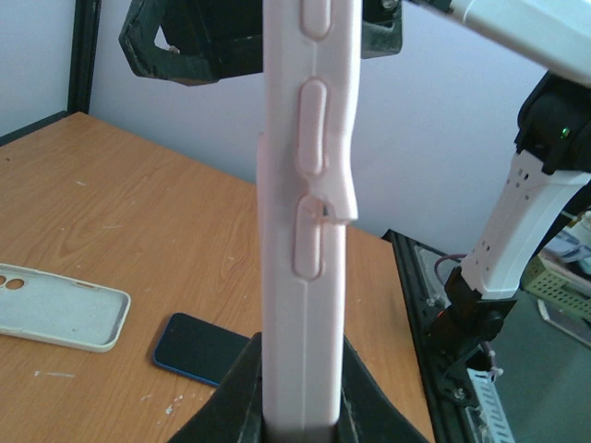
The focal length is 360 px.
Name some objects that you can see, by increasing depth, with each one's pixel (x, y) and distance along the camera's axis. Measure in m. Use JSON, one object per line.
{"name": "white phone case", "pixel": [35, 305], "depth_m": 0.370}
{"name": "black smartphone", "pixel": [199, 350], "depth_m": 0.402}

